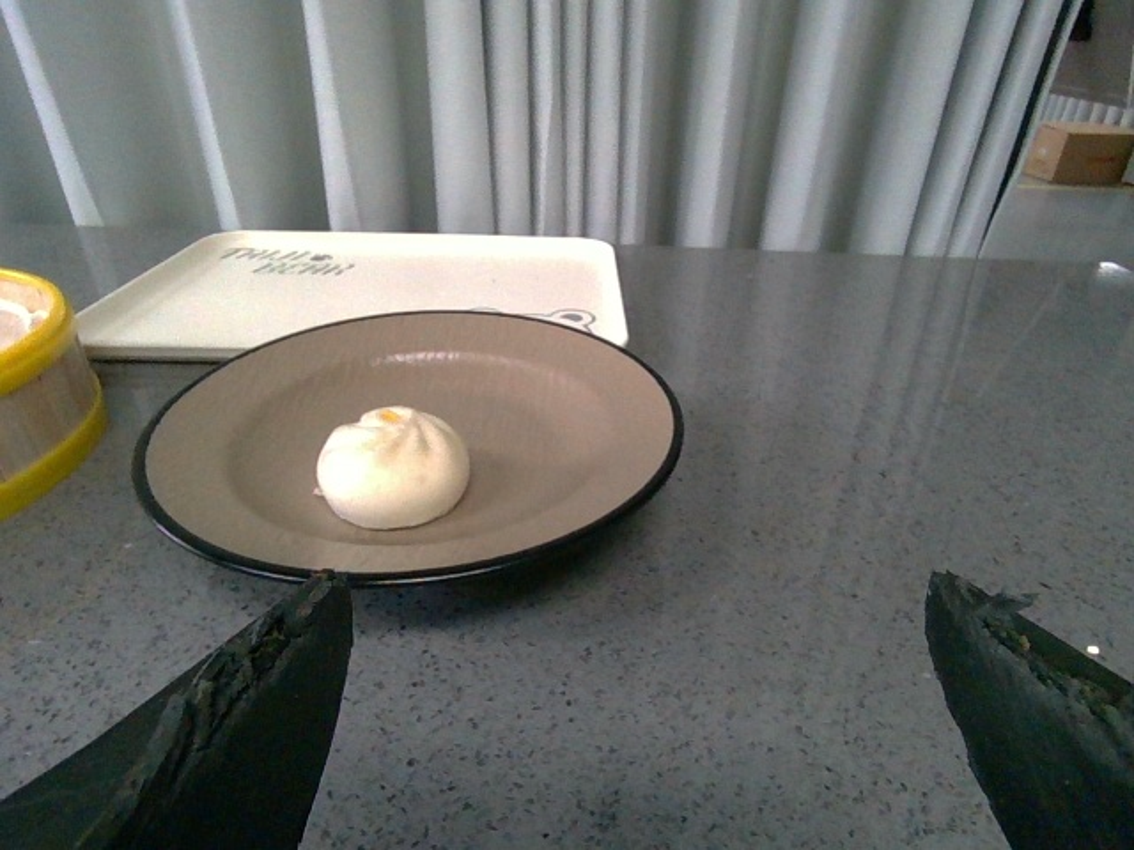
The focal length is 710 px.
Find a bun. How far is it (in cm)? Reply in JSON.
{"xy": [392, 468], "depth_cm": 26.0}
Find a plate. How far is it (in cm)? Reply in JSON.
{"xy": [567, 408], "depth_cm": 34.5}
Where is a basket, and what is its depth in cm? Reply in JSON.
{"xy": [36, 399], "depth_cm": 32.3}
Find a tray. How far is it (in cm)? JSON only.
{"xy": [427, 285], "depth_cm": 58.5}
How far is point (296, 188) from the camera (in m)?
0.729
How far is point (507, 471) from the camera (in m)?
0.312
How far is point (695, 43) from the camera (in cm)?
63.7
